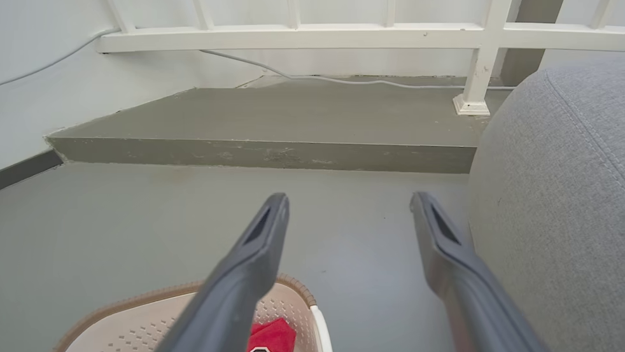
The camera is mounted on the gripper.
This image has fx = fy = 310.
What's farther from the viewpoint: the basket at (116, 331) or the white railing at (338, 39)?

the white railing

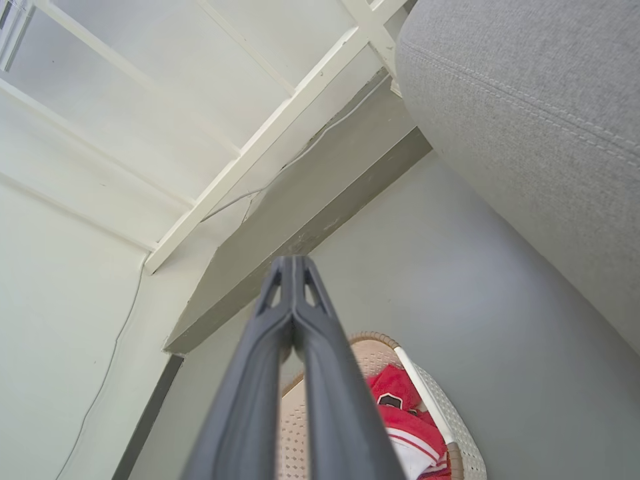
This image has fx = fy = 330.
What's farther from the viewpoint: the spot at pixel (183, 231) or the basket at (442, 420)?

the spot at pixel (183, 231)

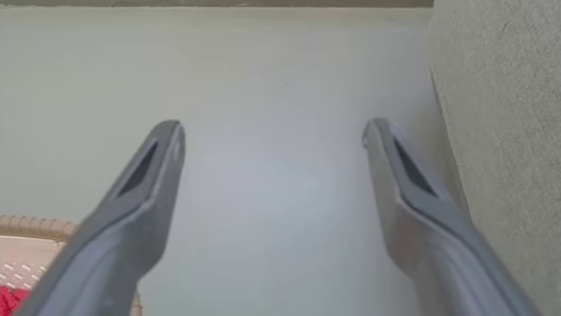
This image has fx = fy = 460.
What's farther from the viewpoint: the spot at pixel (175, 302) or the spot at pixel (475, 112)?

the spot at pixel (175, 302)

